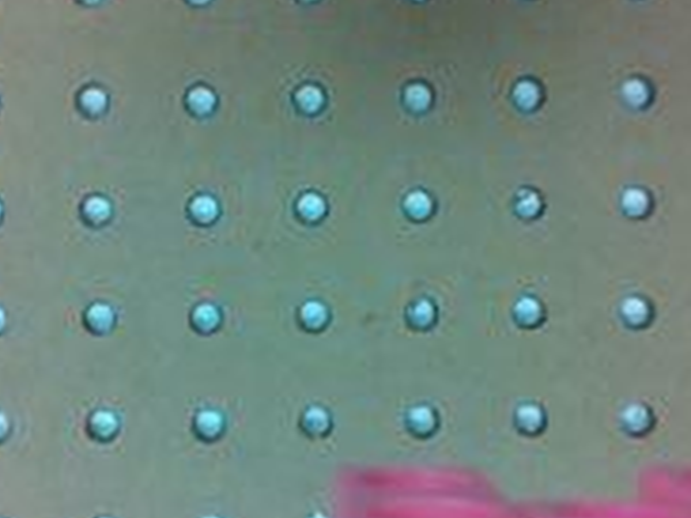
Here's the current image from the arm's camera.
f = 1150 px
pixel (519, 402) depth (from camera): 0.27 m
pegboard pixel: (81, 232)
